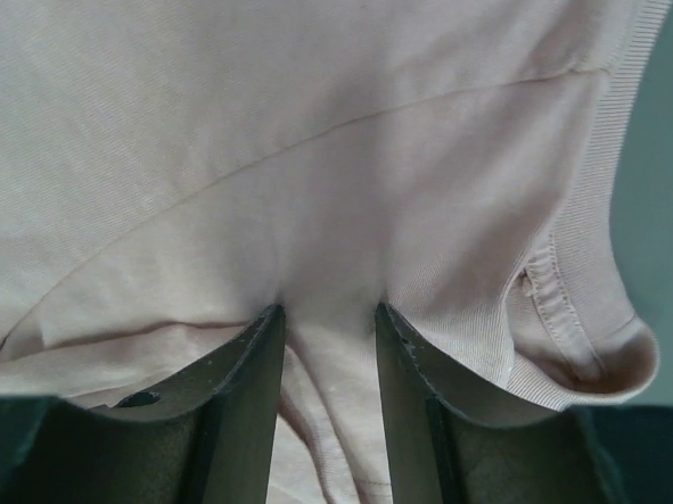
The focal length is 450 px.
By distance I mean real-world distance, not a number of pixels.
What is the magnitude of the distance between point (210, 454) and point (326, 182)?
0.277ft

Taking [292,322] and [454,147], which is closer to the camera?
[454,147]

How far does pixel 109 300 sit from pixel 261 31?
0.098 m

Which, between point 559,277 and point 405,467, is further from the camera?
point 559,277

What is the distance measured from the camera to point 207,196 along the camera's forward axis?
5.14 inches

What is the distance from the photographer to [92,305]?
149 mm

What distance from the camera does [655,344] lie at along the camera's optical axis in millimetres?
150

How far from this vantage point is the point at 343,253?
0.139 m

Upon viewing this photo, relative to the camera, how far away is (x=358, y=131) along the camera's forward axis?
121 millimetres

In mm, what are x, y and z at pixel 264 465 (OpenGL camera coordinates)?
(-17, -51, -107)

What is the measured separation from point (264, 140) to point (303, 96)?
0.016 m

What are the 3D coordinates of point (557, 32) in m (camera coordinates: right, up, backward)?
(0.055, 0.055, -0.110)

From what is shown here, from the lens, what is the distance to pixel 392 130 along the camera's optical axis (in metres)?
0.121

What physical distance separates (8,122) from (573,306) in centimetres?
17.9

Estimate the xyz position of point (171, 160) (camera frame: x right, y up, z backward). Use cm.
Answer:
(-4.6, 2.6, -12.6)

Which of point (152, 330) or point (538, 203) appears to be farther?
point (152, 330)

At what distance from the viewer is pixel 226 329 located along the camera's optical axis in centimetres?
15.2

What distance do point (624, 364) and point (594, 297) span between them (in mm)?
30

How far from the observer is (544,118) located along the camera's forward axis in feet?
0.394

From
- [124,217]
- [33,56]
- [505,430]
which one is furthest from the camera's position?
[124,217]

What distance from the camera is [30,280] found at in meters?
0.145

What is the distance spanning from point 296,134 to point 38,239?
88 millimetres

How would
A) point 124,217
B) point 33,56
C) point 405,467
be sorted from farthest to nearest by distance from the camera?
1. point 124,217
2. point 33,56
3. point 405,467
